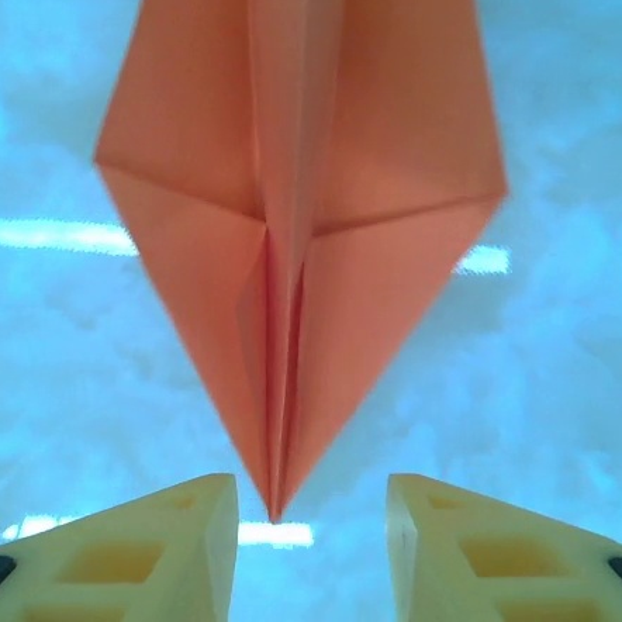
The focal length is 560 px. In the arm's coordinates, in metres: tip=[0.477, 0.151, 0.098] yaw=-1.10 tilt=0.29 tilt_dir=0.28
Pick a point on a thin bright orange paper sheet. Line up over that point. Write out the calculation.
Thin bright orange paper sheet: pixel (299, 149)
Going straight down, the gripper lands at: (298, 370)
Offset right in the picture ≈ 0.000 m
Offset up in the picture ≈ 0.062 m
Picture right, in the arm's axes = (cos(yaw), sin(yaw)) = (cos(-1.10), sin(-1.10)) = (0.454, -0.891)
Picture up, in the arm's axes = (-sin(yaw), cos(yaw)) = (0.891, 0.454)
Move = offset right · picture right + offset up · picture up = 0.000 · (0.454, -0.891) + 0.062 · (0.891, 0.454) = (0.055, 0.028) m
Goal = tip + move = (0.477, 0.151) + (0.055, 0.028) = (0.532, 0.179) m
Distance to move = √(0.055² + 0.028²) = 0.062 m
Already lined up (within 0.02 m)? 0.062 ≥ 0.02, so no
